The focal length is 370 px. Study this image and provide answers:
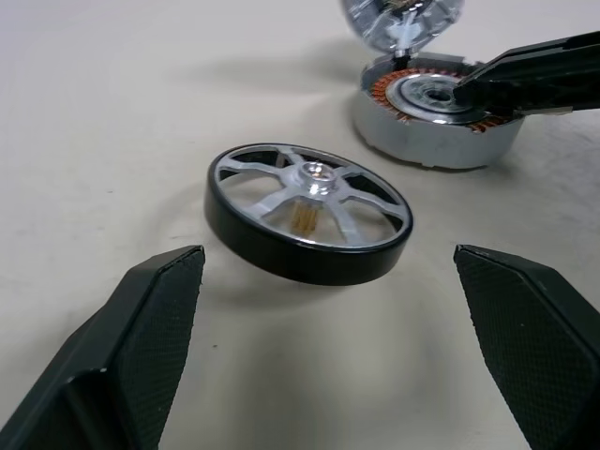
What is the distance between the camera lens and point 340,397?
0.381 feet

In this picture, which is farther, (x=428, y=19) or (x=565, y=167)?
(x=428, y=19)

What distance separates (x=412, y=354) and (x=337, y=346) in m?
0.03

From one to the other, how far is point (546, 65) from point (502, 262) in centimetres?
13.3

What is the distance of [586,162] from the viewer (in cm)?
20.5

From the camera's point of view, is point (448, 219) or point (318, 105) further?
point (318, 105)

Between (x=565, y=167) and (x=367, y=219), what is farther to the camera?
(x=565, y=167)

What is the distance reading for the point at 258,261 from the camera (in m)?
0.12

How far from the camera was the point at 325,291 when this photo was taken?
0.14 m

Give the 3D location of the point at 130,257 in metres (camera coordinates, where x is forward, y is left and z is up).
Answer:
(0.151, 0.069, -0.012)

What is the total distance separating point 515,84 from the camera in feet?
0.57

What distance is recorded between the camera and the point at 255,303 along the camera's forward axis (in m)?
0.14

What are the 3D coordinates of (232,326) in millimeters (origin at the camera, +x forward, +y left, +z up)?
(132, 24, -35)

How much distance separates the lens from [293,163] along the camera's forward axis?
159mm

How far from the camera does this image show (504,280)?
79 millimetres

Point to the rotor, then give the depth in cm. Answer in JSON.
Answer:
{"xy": [307, 214], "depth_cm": 14.7}

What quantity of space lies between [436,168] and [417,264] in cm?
7.3

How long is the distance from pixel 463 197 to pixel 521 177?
0.131ft
